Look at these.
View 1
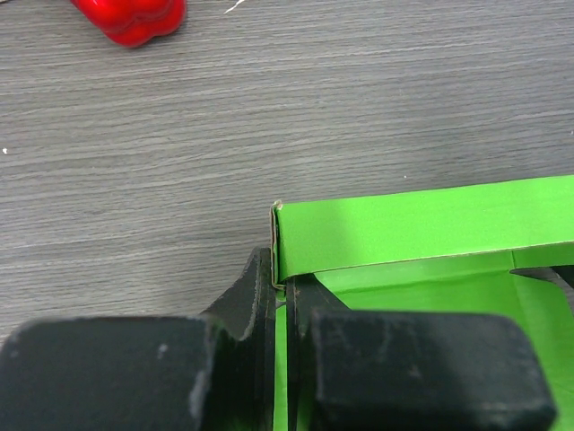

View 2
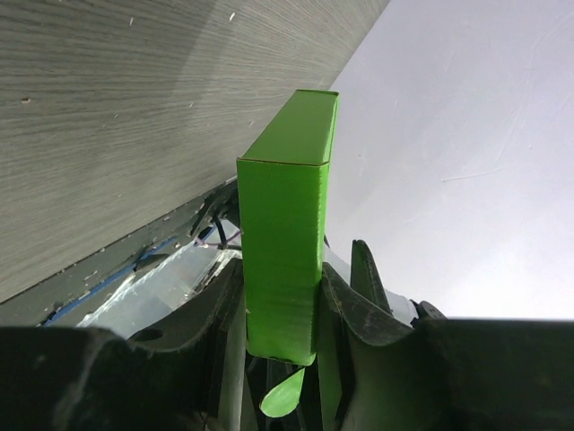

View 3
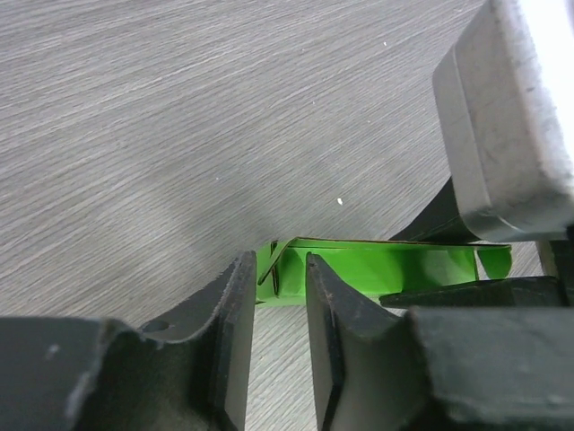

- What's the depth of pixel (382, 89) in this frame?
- 31.9 cm.
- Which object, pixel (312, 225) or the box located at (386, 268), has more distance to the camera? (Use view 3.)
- Pixel (312, 225).
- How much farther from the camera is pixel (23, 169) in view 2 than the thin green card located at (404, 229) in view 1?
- 4.2 cm.
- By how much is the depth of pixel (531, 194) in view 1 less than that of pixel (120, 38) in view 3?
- 12.8 cm.
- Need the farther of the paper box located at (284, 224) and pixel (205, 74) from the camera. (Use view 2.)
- Pixel (205, 74).
